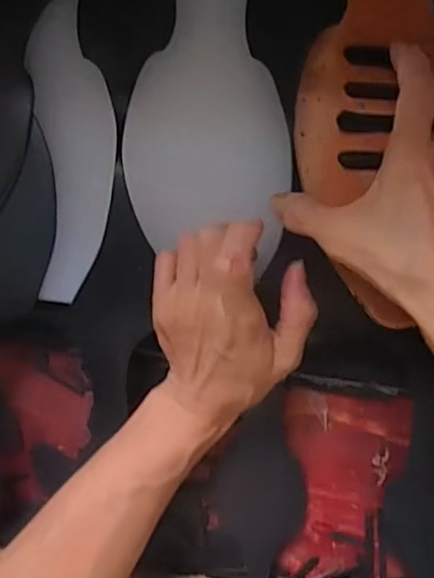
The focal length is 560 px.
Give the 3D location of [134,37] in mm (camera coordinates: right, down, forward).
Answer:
(-50, -154, 358)

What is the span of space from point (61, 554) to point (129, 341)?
129 millimetres

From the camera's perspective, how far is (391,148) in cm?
27.8

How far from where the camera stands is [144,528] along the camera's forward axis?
1.043 ft

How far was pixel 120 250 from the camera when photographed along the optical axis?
34.9 centimetres

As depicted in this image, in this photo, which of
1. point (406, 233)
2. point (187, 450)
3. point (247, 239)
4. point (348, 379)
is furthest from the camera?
point (348, 379)

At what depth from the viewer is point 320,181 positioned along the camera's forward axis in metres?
0.315

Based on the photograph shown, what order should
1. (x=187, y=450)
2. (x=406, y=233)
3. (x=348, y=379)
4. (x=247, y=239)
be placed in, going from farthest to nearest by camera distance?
(x=348, y=379)
(x=187, y=450)
(x=247, y=239)
(x=406, y=233)

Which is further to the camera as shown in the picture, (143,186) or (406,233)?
(143,186)

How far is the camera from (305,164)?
1.044ft

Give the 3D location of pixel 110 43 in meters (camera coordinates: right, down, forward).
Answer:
(-0.065, -0.150, 0.360)

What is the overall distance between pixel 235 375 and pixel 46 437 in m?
0.164

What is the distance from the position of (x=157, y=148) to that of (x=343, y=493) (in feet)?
0.844

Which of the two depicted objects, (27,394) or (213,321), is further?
(27,394)

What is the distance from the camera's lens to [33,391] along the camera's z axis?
15.81 inches

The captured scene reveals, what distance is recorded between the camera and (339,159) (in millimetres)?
315

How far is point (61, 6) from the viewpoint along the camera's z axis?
0.369 meters

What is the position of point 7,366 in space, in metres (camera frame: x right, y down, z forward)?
(-0.142, 0.054, 0.393)

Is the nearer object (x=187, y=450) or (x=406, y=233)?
(x=406, y=233)

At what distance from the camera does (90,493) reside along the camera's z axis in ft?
1.054

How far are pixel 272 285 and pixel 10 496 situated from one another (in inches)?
9.49

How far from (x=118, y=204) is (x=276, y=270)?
103 mm

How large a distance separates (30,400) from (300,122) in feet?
0.856
